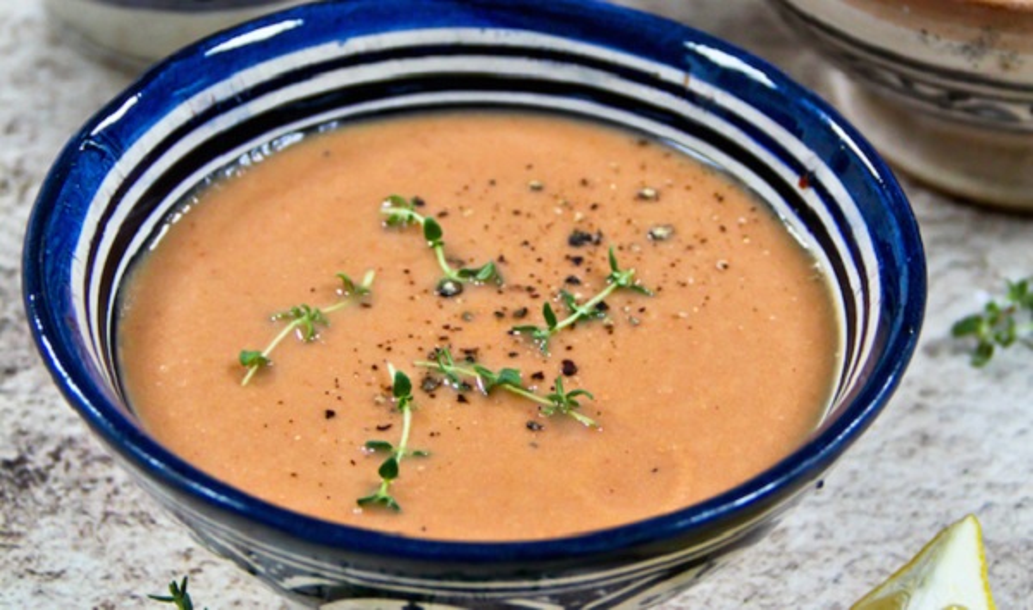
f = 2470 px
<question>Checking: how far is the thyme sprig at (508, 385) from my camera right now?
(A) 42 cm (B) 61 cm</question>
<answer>A</answer>
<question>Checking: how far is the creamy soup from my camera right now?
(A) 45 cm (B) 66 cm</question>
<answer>A</answer>
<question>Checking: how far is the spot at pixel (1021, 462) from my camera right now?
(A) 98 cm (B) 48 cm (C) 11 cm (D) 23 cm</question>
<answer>B</answer>
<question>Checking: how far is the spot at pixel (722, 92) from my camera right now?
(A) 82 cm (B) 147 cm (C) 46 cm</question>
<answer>C</answer>
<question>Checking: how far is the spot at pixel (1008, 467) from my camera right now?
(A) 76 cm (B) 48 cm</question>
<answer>B</answer>
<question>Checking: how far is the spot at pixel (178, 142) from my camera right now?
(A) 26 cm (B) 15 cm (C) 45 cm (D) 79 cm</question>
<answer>C</answer>
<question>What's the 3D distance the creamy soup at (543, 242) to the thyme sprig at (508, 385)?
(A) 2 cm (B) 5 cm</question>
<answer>B</answer>
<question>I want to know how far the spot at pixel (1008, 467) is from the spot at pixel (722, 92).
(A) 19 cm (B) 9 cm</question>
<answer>B</answer>
